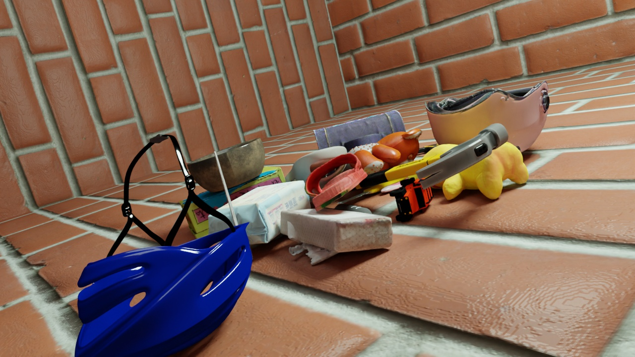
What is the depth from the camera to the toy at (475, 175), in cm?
78.9
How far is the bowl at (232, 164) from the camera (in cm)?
95.2
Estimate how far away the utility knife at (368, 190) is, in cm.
93.1
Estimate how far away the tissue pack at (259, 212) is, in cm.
78.9
